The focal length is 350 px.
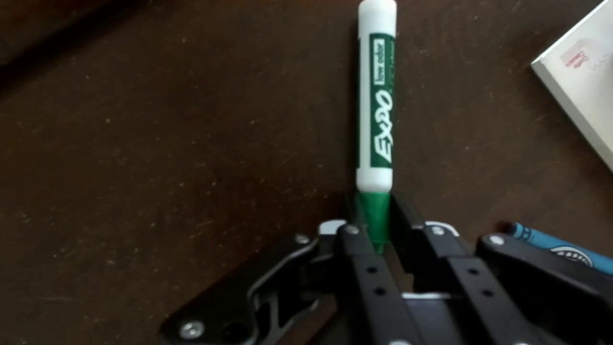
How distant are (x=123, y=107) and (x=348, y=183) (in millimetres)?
114

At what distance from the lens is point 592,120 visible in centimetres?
19.2

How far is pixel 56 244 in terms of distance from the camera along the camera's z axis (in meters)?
0.161

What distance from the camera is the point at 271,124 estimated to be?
0.574 ft

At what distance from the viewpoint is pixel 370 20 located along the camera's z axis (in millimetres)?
167

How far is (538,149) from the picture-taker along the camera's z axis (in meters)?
0.195

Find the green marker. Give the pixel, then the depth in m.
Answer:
(379, 120), 0.164 m

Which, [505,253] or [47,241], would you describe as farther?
[47,241]

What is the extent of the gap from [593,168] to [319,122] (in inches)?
6.27

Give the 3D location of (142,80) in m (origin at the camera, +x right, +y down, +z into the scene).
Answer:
(-0.079, -0.045, 0.167)

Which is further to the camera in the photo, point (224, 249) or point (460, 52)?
point (460, 52)

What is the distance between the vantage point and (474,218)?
18.8 centimetres

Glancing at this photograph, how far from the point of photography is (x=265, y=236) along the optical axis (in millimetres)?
173

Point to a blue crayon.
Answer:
(532, 236)

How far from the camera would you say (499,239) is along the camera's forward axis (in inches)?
4.72

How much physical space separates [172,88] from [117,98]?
0.026 metres

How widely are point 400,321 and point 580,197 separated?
181 mm

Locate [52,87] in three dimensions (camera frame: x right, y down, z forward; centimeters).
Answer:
(-11.7, -3.9, 16.1)
